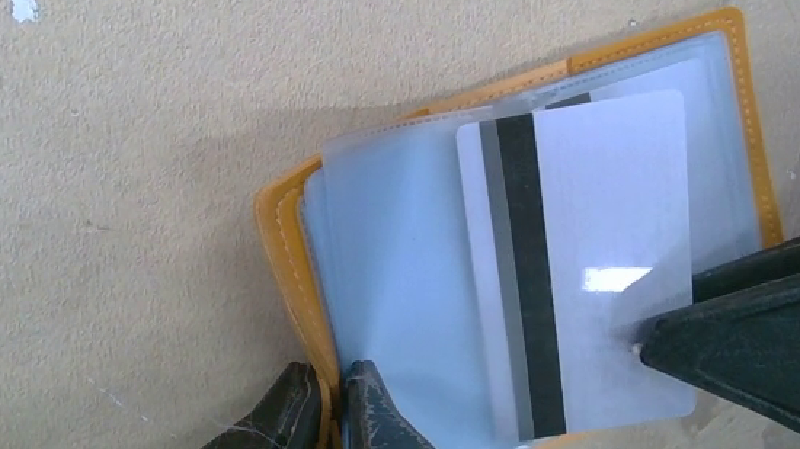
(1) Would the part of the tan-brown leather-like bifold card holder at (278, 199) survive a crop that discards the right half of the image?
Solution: yes
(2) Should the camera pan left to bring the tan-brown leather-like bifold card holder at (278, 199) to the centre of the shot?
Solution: yes
